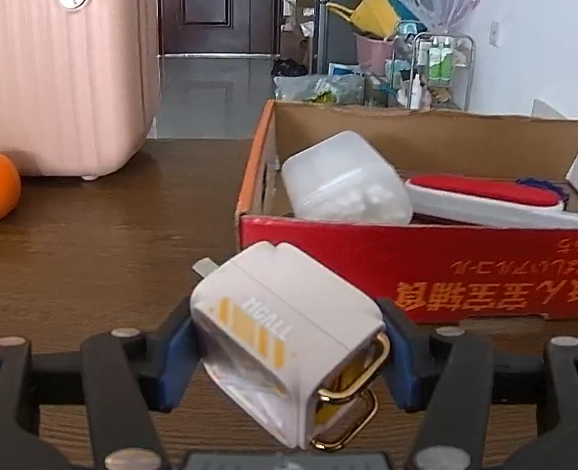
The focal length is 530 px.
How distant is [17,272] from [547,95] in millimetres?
1441

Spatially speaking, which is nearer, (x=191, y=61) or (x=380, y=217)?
(x=380, y=217)

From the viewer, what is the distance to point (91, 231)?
1.288 ft

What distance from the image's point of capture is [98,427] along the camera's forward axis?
0.230 feet

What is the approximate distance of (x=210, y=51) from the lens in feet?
14.92

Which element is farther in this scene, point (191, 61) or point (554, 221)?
point (191, 61)

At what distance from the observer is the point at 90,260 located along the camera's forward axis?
0.36 m

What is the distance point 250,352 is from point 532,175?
459mm

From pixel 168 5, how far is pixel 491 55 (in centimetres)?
343.9

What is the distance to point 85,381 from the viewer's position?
84 mm

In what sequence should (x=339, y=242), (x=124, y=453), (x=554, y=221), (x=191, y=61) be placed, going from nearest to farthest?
1. (x=124, y=453)
2. (x=339, y=242)
3. (x=554, y=221)
4. (x=191, y=61)

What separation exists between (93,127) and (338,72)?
2.55 meters

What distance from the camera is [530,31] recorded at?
142.0 centimetres

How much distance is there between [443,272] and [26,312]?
0.25 metres

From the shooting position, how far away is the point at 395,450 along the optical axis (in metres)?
0.23

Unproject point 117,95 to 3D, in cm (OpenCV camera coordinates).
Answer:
(-14.6, -11.5, 41.9)

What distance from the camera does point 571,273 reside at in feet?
0.93

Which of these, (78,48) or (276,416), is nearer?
(276,416)

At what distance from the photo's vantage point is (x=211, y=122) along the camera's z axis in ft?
9.85

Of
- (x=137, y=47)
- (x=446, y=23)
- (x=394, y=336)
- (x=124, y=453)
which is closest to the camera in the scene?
(x=124, y=453)

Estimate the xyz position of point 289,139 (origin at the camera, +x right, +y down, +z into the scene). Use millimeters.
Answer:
(1, -87, 483)

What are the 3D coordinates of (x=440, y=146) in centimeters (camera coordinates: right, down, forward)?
(14.3, -8.2, 48.0)

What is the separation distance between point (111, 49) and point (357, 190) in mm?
242
